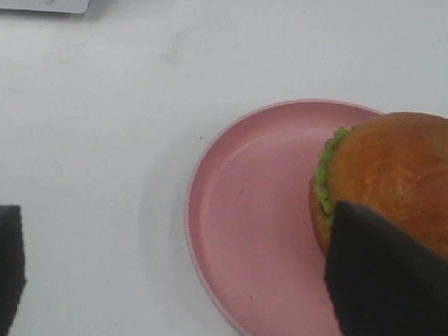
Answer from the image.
Q1. How far are the gripper fingertips from the pink plate at (261, 222)?
A1. 27.6cm

Q2. How far are the gripper fingertips from the burger at (413, 184)?
A2. 21.3cm

